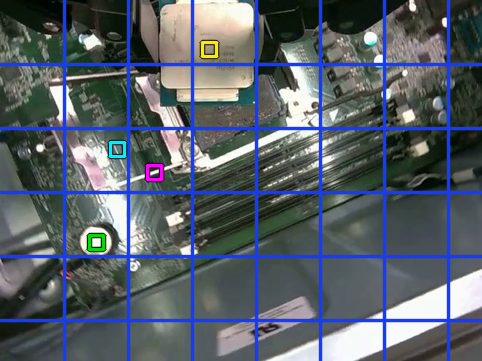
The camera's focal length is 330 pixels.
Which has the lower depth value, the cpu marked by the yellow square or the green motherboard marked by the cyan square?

The cpu.

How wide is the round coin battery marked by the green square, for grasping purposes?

Just about 2.3 cm.

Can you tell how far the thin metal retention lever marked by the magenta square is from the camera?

The depth is 21.1 cm.

